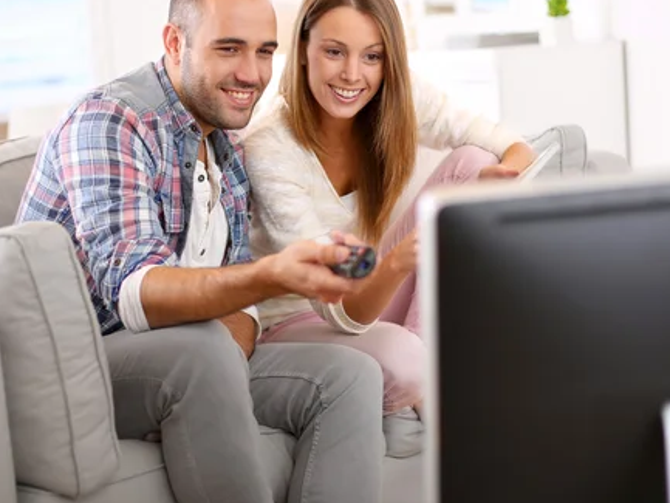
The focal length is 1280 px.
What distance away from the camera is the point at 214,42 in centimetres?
218

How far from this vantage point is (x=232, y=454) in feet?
6.00

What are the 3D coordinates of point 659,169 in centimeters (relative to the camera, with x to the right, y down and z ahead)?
(22, -6, 88)

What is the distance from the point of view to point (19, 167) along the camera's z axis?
8.02 ft

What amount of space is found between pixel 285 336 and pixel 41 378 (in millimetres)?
571

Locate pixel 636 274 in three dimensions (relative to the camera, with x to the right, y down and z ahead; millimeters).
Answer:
(207, 16, 883)

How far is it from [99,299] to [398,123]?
2.26 ft

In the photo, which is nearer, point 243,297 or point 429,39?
point 243,297

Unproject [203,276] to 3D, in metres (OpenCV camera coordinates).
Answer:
(-0.19, 0.04, 1.82)

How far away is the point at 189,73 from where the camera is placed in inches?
86.0

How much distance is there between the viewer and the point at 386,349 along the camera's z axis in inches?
85.5

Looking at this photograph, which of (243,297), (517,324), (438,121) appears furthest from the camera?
(438,121)

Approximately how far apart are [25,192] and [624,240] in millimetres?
1444

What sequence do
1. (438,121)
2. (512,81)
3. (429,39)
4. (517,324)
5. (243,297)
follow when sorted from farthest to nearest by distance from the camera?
(429,39) > (512,81) > (438,121) > (243,297) > (517,324)

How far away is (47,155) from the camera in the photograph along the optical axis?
6.83 ft

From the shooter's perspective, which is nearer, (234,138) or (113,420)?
(113,420)

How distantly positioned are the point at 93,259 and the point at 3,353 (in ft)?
0.81

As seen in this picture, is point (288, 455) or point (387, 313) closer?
point (288, 455)

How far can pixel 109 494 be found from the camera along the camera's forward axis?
184 cm

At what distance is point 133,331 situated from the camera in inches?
76.1

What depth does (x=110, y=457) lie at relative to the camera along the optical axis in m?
1.81

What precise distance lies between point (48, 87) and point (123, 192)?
16.6ft

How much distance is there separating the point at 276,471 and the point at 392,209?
0.66 m
